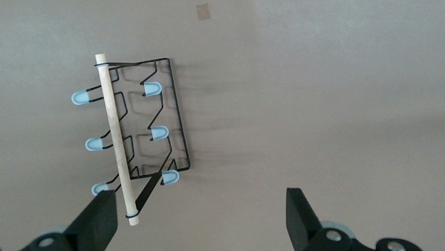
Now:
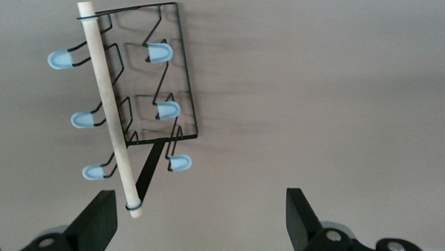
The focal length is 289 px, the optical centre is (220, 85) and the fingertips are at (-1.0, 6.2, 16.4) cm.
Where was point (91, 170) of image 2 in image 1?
[98, 188]
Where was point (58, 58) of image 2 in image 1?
[79, 96]
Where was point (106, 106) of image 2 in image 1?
[112, 128]
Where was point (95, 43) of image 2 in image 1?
[106, 81]
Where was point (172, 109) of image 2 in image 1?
[163, 131]
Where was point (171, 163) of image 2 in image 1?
[163, 178]
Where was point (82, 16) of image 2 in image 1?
[98, 63]
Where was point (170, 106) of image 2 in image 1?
[161, 129]
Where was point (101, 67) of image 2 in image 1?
[109, 98]
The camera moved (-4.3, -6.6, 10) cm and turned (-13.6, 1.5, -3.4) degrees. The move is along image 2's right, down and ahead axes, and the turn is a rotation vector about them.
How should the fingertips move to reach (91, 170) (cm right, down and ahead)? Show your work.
Match in image 1: (98, 188)
Lens distortion: small
With the camera's turn undone = (98, 188) rotated by (13.6, -1.5, 3.4) degrees = (92, 109)
Disparity in y = 109 - 170 = -61 px
Pixels from centre = 109 - 85 = 24 px
Depth = (focal length * move down - pixels from centre * move ahead) / disparity = (289 * (-6.6) - 24 * 10) / (-61) = (-1907.4 - 240) / (-61) = -2147.4 / (-61) = 35.2 cm
Right of the camera ≈ -15.9 cm
Down from the camera ≈ 10.5 cm
Offset = (right, down, depth) - fingertips = (-15.9, 10.5, 35.2) - (-1.0, 6.2, 16.4) = (-14.9, 4.3, 18.8) cm
Would closing now pinch that exact spot? no
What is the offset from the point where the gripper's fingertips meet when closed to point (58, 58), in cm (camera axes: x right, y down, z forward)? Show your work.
Match in image 1: (79, 96)
Lens distortion: small
With the camera's turn undone = (79, 96) rotated by (13.6, -1.5, 3.4) degrees = (68, 17)
Disparity in y = 17 - 58 = -41 px
Pixels from centre = 17 - 85 = -68 px
Depth = (focal length * move down - pixels from centre * move ahead) / disparity = (289 * (-6.6) - (-68) * 10) / (-41) = (-1907.4 - (-680)) / (-41) = -1227.4 / (-41) = 29.9 cm
Right of the camera ≈ -16.9 cm
Down from the camera ≈ -2.8 cm
Offset = (right, down, depth) - fingertips = (-16.9, -2.8, 29.9) - (-1.0, 6.2, 16.4) = (-15.9, -9.0, 13.5) cm
Would closing now pinch that exact spot? no
